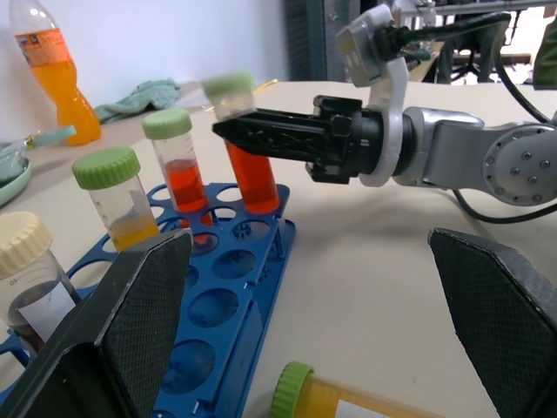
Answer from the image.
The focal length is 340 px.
what depth is the green cap at (109, 167) at
A: 18.0 centimetres B: 9.6 centimetres
Answer:
A
From this photo, how wide is the green cap at (109, 167)?
A: 6.4 centimetres B: 3.3 centimetres C: 12.5 centimetres
Answer:
B
